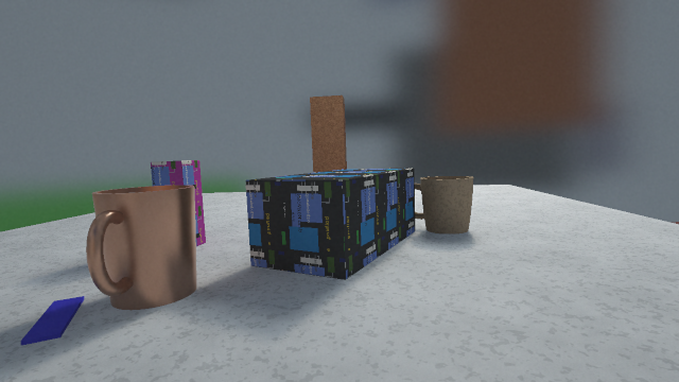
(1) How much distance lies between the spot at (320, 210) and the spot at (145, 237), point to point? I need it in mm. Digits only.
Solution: 148
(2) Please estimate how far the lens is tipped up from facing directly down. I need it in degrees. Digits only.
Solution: 84
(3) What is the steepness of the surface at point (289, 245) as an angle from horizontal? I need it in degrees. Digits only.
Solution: 90
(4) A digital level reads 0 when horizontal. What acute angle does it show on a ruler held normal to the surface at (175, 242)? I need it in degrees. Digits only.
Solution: 3
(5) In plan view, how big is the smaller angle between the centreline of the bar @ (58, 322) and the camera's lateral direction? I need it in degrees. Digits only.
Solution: 65
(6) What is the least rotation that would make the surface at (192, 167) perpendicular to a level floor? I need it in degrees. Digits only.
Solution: 0
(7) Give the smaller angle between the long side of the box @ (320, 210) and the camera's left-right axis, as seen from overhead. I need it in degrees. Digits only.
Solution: 61
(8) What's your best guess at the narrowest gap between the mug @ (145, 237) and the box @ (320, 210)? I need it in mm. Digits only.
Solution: 60
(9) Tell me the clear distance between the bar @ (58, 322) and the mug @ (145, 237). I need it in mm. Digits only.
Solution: 22
